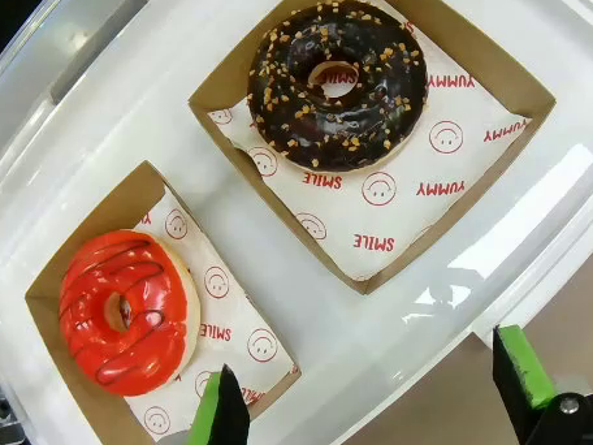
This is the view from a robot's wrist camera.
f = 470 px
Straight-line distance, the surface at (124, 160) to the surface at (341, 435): 20.8 centimeters.
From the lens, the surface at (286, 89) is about 22.3 centimeters away.
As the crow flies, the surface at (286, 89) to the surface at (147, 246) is 11.1 centimeters.
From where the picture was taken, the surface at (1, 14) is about 7.3 centimeters away.
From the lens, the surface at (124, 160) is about 28.8 centimeters away.
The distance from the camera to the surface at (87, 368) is 25.0 centimeters.
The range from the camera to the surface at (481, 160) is 22.6 centimeters.
